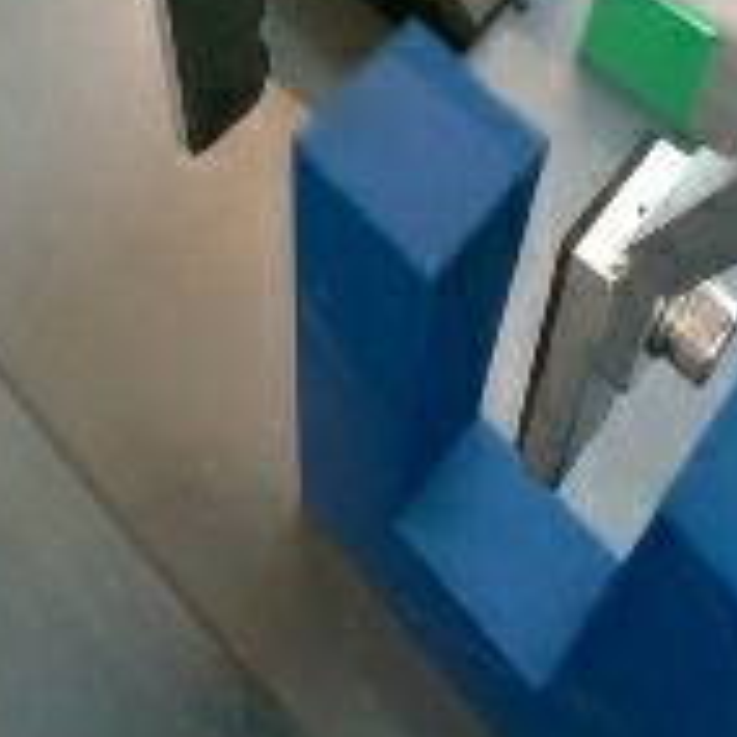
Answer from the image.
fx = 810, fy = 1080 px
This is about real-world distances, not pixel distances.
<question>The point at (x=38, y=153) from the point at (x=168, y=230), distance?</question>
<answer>roughly 51 millimetres</answer>
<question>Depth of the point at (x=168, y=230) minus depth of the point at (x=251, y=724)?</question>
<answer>Just about 75 millimetres.</answer>
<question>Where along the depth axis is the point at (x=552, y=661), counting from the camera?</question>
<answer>Close to 164 millimetres.</answer>
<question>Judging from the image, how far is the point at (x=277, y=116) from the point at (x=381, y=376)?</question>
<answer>I'd say 143 millimetres.</answer>
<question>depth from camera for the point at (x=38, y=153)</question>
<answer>Its depth is about 259 millimetres.</answer>
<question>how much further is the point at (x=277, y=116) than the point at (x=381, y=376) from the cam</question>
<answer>123 millimetres more distance.</answer>
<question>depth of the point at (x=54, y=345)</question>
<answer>I'd say 230 millimetres.</answer>
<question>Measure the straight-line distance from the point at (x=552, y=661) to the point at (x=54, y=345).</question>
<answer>Straight line: 153 millimetres.</answer>
